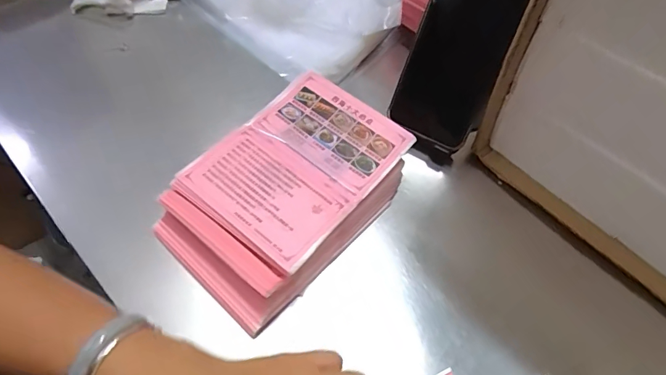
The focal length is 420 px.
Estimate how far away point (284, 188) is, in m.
0.328
